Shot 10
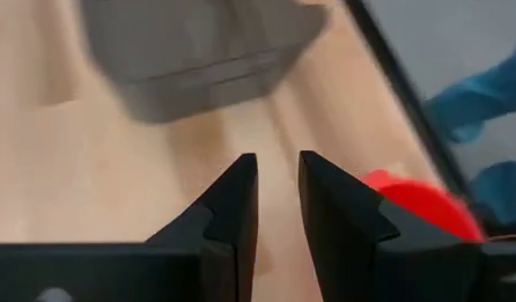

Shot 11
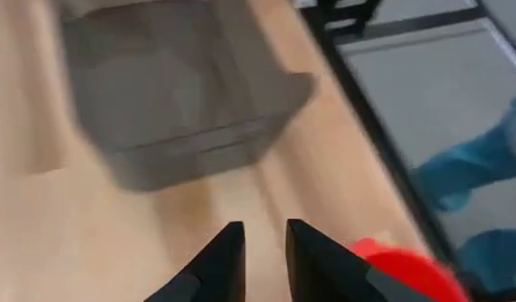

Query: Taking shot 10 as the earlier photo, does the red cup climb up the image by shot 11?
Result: no
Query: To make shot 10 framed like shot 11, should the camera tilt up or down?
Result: up
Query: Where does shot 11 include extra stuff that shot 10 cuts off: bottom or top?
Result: top
